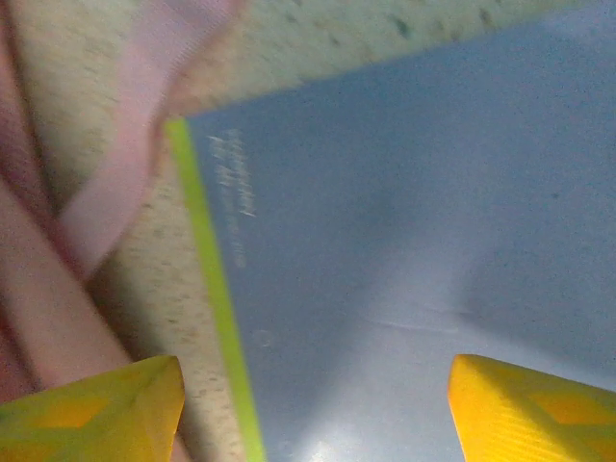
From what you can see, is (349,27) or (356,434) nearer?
(349,27)

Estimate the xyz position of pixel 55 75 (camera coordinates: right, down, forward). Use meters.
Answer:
(-0.108, -0.068, 0.158)

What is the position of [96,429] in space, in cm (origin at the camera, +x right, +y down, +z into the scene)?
(-3.4, 3.1, 6.0)

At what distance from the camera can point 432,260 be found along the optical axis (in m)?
0.109

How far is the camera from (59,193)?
0.176 meters

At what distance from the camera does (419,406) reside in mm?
122

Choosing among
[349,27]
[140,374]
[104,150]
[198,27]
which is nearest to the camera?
[140,374]

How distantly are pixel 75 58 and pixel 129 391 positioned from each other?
0.142 meters

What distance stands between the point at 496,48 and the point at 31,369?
0.172 metres

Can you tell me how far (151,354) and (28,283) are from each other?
66mm

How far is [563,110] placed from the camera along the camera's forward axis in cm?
8.6

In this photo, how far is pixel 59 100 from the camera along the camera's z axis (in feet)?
0.528

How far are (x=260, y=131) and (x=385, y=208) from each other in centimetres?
4.8

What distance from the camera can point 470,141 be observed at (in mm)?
97

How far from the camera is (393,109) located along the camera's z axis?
0.102m

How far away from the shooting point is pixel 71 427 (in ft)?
0.203

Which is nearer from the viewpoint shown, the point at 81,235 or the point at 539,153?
the point at 539,153

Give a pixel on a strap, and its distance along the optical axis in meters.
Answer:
[115, 192], 0.159 meters
